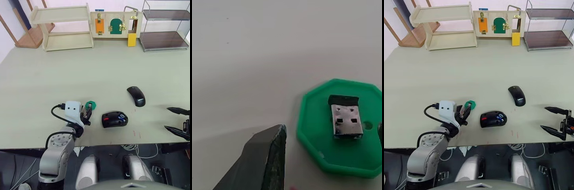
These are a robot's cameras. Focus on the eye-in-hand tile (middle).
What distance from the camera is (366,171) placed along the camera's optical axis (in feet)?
0.344

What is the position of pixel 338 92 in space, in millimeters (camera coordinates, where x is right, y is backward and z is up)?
(26, -132, 1)

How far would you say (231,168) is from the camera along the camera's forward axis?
0.071 m

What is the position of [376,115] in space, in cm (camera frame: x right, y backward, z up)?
(4.1, -12.3, -1.0)

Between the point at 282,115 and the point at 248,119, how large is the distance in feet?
0.053

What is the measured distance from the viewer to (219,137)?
0.121 m

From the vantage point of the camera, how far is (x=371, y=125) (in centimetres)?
11.9

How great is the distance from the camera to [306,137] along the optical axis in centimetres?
11.3

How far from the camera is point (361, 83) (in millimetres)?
136

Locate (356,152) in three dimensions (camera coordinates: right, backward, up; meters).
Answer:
(0.029, -0.110, -0.024)

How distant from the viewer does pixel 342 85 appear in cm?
13.6

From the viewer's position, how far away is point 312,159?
11.2 centimetres

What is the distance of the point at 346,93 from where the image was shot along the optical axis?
5.19 inches
